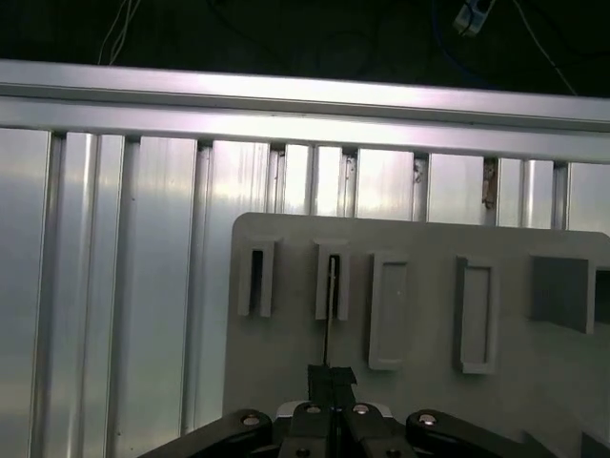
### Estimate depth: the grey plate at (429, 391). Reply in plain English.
The z-distance from the camera to the grey plate at (429, 391) is 198 mm.

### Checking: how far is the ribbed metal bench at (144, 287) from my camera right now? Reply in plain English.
From the lens, the ribbed metal bench at (144, 287) is about 205 mm away.

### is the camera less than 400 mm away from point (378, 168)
yes

